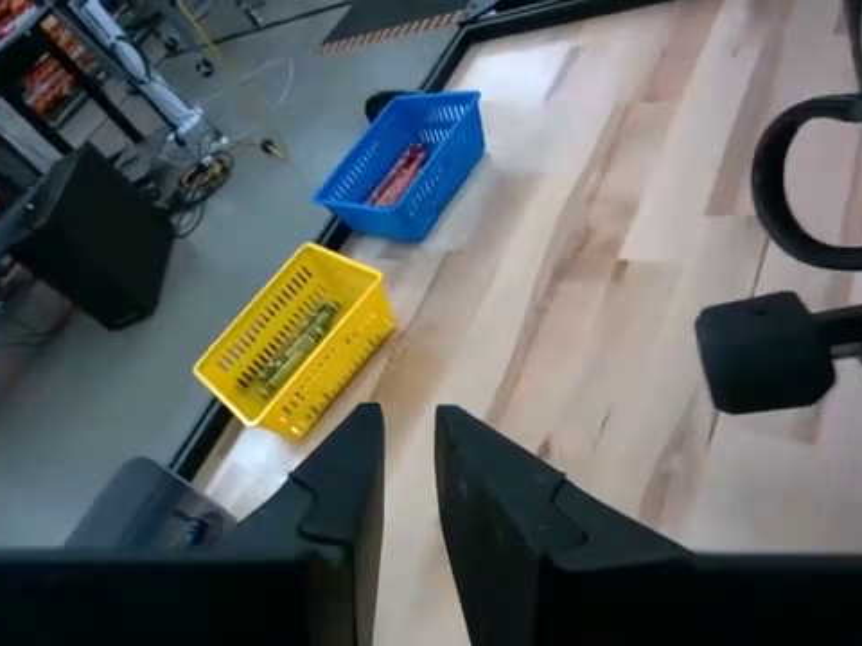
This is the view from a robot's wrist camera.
Aligning the TCP with the yellow bin @ (322,277) requires a shift to the left.
